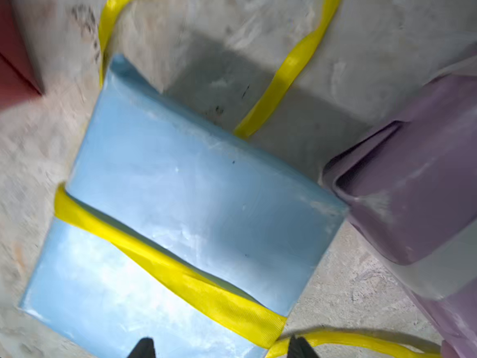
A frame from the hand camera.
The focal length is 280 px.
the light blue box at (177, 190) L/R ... Left
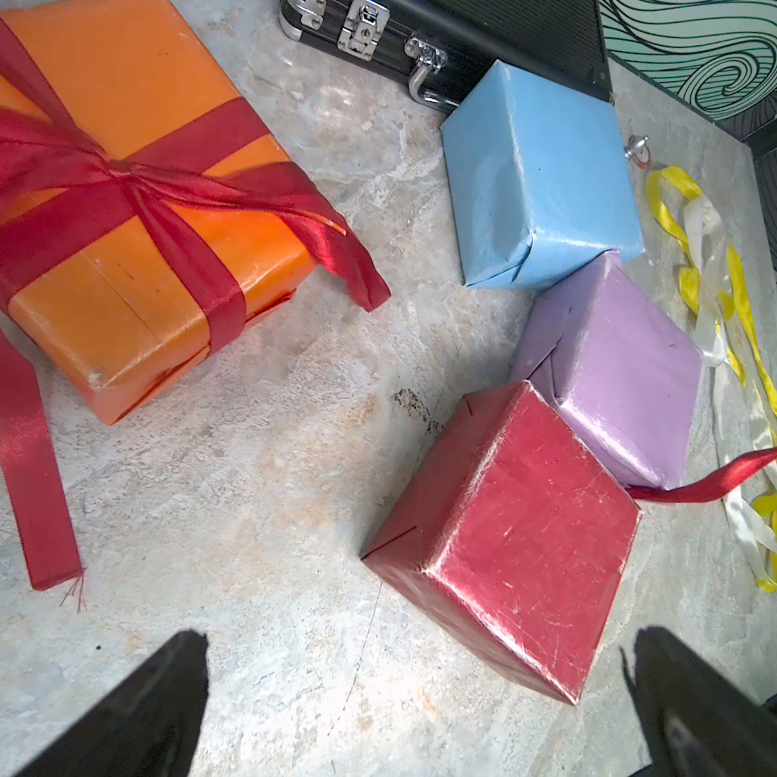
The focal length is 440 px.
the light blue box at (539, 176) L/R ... Right
